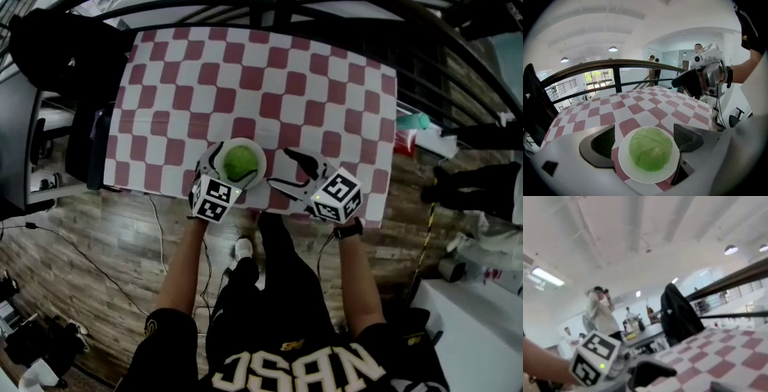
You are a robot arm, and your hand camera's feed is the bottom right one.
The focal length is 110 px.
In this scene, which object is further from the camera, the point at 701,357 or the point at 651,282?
the point at 651,282

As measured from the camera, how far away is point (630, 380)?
15.9 cm

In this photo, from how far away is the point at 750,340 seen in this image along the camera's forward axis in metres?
0.301

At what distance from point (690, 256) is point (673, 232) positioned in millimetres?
1419

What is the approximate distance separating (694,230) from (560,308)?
6.394 metres

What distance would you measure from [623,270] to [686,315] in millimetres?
4413

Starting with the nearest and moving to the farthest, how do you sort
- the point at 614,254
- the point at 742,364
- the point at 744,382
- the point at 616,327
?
the point at 744,382, the point at 742,364, the point at 616,327, the point at 614,254

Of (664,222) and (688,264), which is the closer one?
(664,222)

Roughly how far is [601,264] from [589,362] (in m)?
4.646

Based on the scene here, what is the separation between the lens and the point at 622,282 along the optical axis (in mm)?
4848

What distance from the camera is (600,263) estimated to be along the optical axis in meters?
4.285

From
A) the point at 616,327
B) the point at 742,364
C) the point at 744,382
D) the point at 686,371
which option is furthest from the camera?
the point at 616,327

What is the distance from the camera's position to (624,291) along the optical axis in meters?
4.860

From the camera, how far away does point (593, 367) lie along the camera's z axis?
139mm

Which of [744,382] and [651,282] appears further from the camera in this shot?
[651,282]

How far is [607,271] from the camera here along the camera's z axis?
4763 millimetres

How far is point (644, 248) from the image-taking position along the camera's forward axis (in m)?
4.936

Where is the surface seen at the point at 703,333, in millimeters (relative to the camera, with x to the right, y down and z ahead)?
(366, 237, 638)

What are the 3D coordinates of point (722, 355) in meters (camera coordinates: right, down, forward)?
(0.272, 0.209, 0.308)

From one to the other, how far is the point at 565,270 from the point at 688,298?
424.7 cm

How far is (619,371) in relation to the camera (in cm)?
17.2

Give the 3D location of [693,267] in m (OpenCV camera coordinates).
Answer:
(2.203, -1.311, 5.215)

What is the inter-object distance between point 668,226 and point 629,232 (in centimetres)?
148.3
